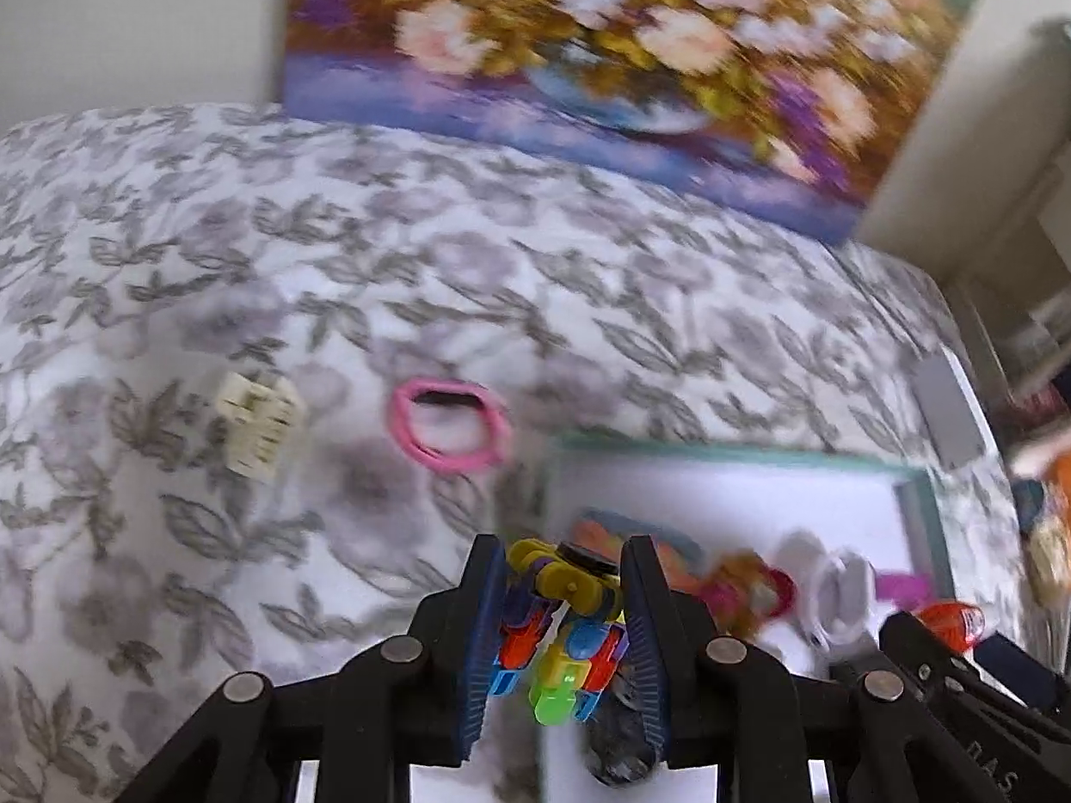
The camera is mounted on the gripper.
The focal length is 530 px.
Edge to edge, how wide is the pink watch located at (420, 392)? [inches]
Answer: about 2.6 in
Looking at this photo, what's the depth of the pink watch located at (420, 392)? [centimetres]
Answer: about 28.3 cm
